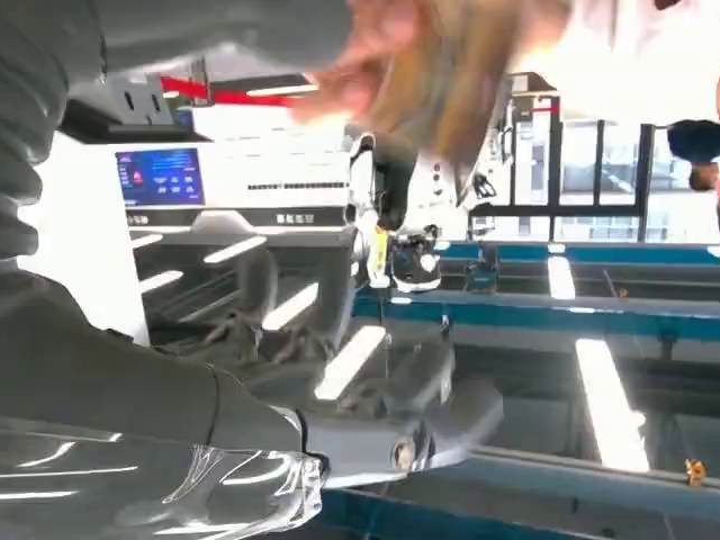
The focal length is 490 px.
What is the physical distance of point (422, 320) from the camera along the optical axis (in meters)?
4.686

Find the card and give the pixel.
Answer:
[455,62]

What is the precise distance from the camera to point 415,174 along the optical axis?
74.54 inches

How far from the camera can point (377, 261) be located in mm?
2069

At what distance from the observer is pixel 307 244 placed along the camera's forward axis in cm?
803.1
